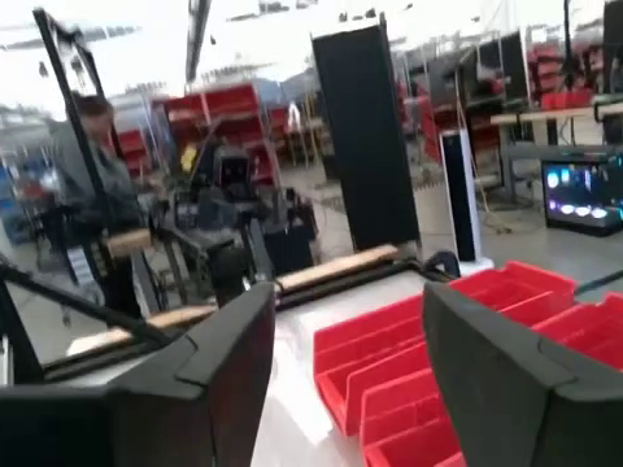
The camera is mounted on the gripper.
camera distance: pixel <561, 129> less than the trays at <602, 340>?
No
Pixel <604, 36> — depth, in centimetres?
299.7 cm
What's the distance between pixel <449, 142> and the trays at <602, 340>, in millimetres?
2150 mm
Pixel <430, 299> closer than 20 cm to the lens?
Yes
